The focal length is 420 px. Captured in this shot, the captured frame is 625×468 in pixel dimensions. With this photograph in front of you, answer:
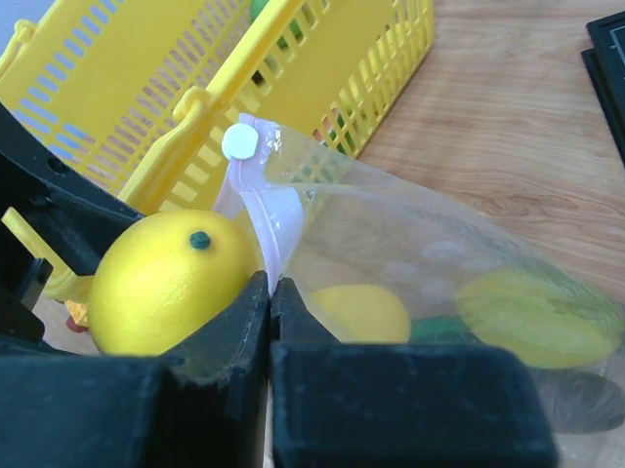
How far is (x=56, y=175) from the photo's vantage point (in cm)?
16.9

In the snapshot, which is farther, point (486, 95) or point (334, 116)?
point (486, 95)

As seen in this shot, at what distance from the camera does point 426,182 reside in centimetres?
43.9

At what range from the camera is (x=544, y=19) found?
45.3 centimetres

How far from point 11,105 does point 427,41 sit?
1.497ft

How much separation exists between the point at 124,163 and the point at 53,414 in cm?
57.3

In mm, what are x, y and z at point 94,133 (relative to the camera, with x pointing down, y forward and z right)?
(-124, 496, -268)

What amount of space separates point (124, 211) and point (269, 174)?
0.221 feet

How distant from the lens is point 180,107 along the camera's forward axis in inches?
9.76

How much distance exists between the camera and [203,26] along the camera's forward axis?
543mm

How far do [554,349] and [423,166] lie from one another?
0.215 meters

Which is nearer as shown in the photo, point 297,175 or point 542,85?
point 297,175

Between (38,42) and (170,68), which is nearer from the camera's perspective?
(38,42)

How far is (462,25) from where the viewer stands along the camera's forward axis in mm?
492

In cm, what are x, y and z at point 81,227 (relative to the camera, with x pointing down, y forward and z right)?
(-0.3, 18.1, -10.3)

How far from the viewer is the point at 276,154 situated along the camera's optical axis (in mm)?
181

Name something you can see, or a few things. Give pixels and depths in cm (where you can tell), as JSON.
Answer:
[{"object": "pink zipper", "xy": [266, 211], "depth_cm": 15.5}, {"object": "dark eggplant", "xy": [592, 401], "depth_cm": 32.0}, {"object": "yellow-green mango", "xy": [544, 316]}]

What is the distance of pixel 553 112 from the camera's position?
1.353 ft
